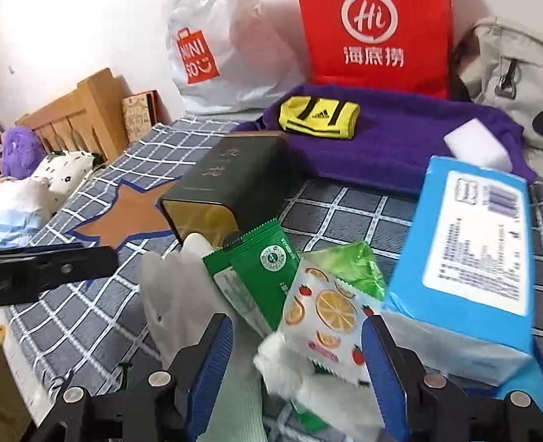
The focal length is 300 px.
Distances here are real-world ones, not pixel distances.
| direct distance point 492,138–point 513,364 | 234 millimetres. |
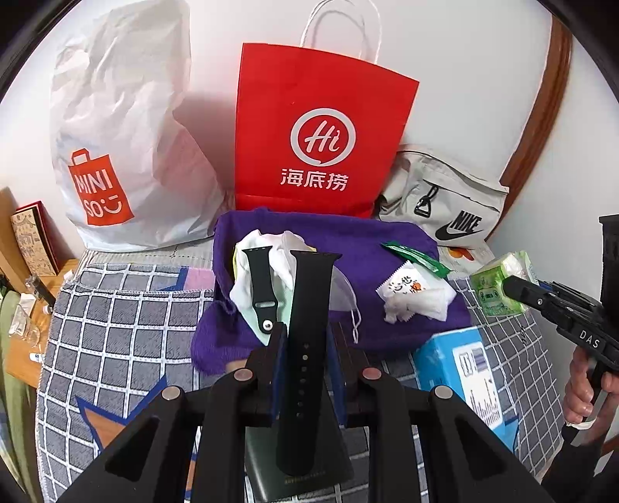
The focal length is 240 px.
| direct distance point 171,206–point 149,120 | 112 millimetres. |
